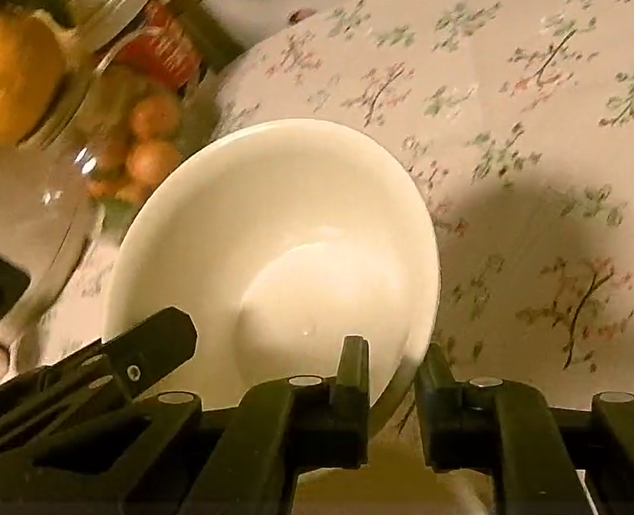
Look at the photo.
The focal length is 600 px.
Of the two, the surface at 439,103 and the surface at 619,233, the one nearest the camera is the surface at 619,233.
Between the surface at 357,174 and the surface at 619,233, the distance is 0.156 meters.
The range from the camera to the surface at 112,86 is 0.434 meters.
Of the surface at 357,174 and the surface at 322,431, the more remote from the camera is the surface at 357,174.
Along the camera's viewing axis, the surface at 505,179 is 0.311 meters out.
